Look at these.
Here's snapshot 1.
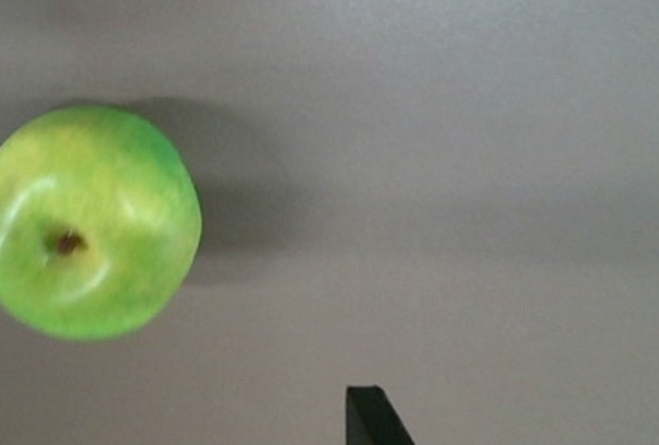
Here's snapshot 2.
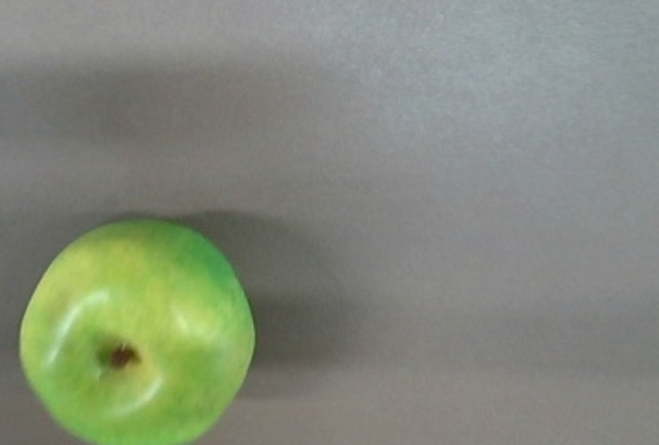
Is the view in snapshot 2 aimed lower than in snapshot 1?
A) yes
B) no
B) no
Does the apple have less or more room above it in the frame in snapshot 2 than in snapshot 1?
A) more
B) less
A) more
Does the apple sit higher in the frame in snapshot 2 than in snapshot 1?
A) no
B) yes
A) no
